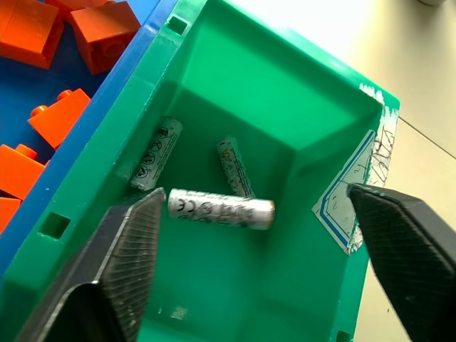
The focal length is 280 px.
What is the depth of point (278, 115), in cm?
18.9
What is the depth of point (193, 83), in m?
0.188
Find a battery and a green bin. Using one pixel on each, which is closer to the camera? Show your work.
Battery: at (194, 206), depth ≈ 13.2 cm
Green bin: at (221, 70), depth ≈ 16.8 cm
Depths: 13.2 < 16.8
Closer: battery
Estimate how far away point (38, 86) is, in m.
0.163
